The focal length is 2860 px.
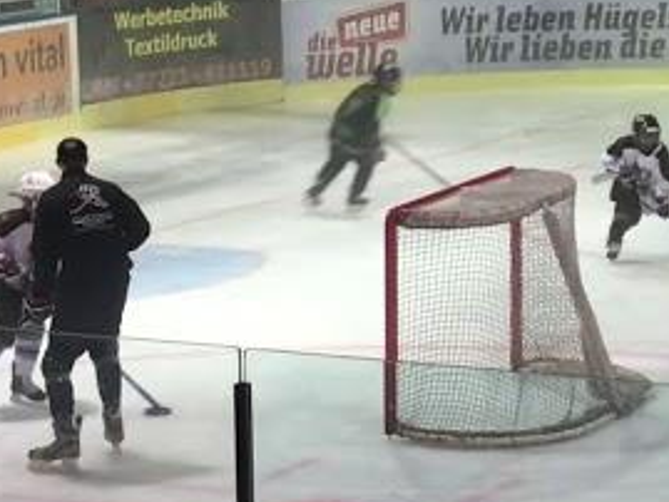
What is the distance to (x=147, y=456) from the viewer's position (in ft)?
28.1

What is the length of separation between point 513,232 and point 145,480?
13.7 feet

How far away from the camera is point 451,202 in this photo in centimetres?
1332

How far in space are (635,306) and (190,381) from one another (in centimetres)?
715

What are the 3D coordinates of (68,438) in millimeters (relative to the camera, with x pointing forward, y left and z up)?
(8718, 802, -566)

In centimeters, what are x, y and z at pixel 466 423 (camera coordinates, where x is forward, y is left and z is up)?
(855, -39, -52)

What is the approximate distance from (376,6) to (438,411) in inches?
626

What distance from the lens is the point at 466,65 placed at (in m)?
24.8

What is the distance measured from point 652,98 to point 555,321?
11.5 m

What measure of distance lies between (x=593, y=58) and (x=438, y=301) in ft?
39.9

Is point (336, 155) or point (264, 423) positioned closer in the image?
point (264, 423)

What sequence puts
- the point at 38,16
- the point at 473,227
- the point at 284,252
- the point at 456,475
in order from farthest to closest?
the point at 38,16 > the point at 284,252 > the point at 473,227 > the point at 456,475

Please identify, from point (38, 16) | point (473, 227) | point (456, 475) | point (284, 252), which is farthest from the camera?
point (38, 16)

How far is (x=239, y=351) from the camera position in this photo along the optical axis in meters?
8.27

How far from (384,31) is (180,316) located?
9433 mm

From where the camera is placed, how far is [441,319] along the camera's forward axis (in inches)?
510

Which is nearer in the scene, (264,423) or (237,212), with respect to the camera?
(264,423)

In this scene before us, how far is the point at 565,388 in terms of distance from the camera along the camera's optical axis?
840 cm

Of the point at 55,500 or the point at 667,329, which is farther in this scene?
the point at 667,329

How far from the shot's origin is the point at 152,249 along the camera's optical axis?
17315 millimetres

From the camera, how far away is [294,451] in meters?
8.39

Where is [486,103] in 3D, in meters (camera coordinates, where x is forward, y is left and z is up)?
(23.87, -1.27, 1.24)

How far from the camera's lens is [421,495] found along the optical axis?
831 centimetres
